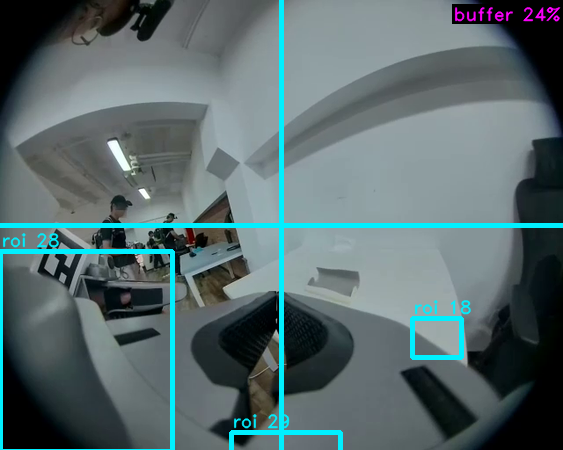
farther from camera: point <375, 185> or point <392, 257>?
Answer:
point <375, 185>
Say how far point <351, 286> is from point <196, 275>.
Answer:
3578 mm
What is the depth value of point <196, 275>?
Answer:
2881 mm
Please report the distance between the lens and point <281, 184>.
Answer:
946 mm
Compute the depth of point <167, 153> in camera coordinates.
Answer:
2067 mm
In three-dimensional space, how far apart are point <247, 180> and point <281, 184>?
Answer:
258 mm
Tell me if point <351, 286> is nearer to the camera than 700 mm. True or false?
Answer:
true
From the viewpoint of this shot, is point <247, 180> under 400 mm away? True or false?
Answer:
false
